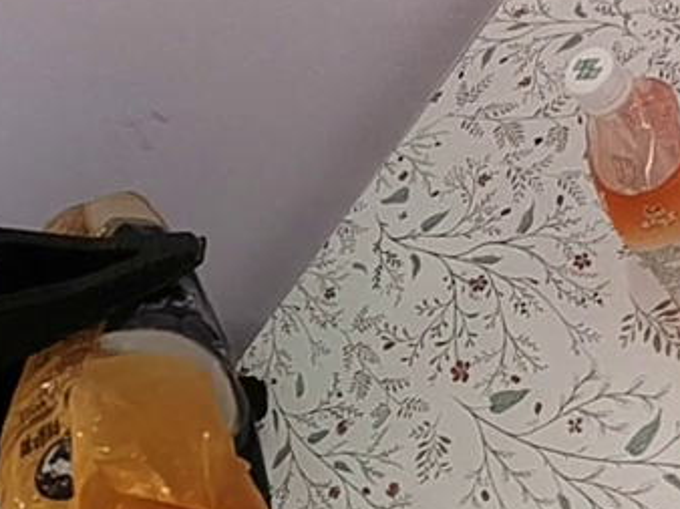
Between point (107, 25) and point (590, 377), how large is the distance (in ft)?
1.60

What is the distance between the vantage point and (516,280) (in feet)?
1.75

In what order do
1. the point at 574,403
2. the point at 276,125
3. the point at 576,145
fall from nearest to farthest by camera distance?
the point at 574,403 → the point at 576,145 → the point at 276,125

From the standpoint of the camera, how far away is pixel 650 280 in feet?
1.50

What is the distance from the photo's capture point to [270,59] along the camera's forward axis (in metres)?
0.66

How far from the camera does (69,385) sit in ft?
0.36

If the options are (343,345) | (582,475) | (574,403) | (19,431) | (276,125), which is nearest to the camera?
(19,431)

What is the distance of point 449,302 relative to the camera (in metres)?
0.56

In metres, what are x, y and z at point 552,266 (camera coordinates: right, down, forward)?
(0.165, 0.007, 0.518)

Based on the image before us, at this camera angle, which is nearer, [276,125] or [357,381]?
[357,381]

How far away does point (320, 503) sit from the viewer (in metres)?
0.54

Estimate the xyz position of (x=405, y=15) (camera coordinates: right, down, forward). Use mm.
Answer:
(77, -264, 729)

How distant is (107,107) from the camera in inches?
23.17

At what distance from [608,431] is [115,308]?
0.37 meters

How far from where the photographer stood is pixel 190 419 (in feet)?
0.34

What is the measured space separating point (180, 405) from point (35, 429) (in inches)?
1.09

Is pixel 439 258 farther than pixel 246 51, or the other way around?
pixel 246 51

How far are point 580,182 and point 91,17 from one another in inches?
17.15

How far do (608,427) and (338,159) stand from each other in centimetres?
42.1

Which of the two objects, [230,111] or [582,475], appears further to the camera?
[230,111]

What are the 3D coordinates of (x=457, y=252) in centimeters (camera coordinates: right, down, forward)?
(10.1, -0.3, 58.5)

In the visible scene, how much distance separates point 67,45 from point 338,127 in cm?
29.7

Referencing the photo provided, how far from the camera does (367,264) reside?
65.0cm
